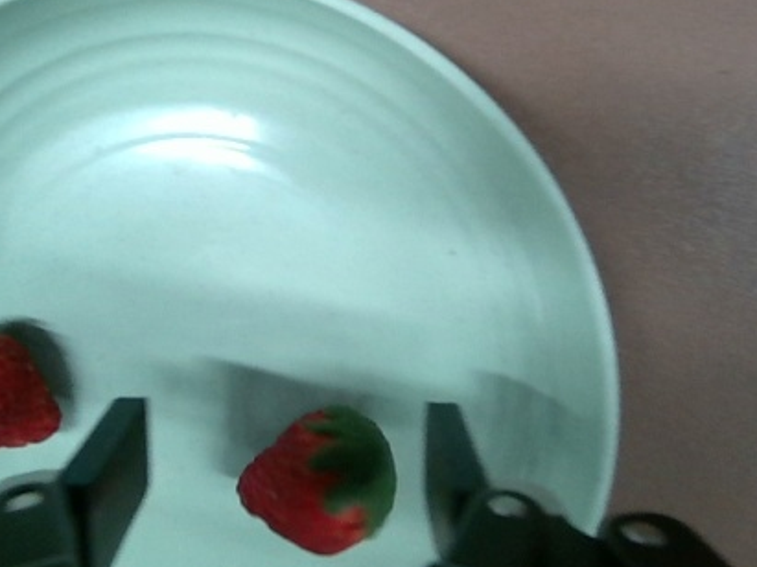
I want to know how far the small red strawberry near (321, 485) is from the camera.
16 centimetres.
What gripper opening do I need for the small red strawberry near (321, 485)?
3 centimetres.
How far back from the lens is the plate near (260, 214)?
18 centimetres.
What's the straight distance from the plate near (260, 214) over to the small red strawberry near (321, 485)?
6 centimetres.
